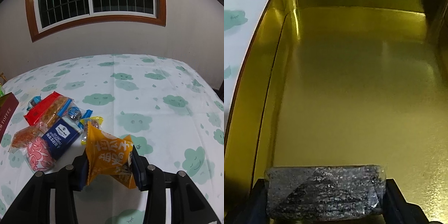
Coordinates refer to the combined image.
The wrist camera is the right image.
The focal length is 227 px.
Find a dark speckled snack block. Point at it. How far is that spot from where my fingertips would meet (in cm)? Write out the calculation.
Where the fingertips would meet: at (325, 184), depth: about 13.1 cm
Dark speckled snack block: at (325, 197), depth: about 10.4 cm
Ahead = object depth - fingertip depth = 10.4 - 13.1 = -2.7 cm
Right of the fingertips: about 0.0 cm
Down from the fingertips: about -0.1 cm
Straight-line distance = sqrt(ahead^2 + right^2 + down^2) = sqrt((-2.7)^2 + 0.0^2 + (-0.1)^2) = 2.7 cm
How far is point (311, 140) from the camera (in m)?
0.159
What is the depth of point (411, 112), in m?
0.165
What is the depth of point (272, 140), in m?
0.159
